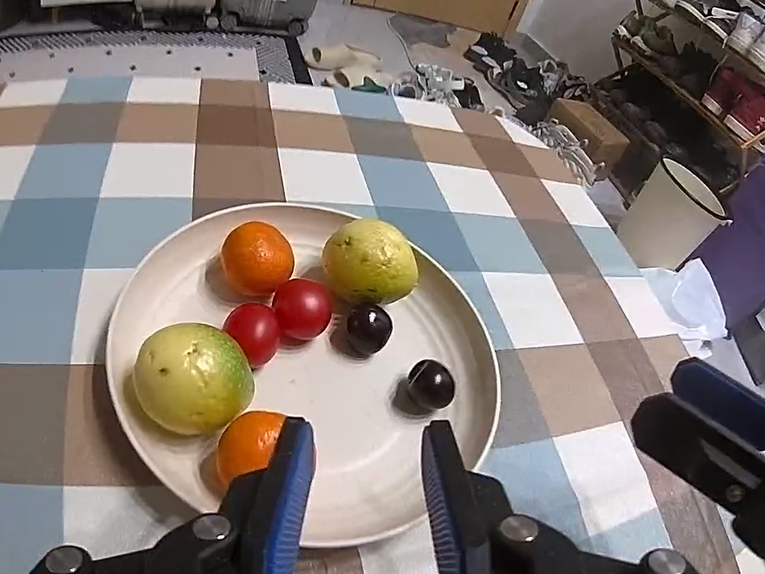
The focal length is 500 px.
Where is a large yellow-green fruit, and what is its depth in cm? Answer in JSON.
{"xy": [192, 380], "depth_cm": 18.3}
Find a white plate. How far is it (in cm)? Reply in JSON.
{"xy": [367, 489], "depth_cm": 21.8}
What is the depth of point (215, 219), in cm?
26.7
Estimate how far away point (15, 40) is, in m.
1.21
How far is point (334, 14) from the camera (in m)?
1.87
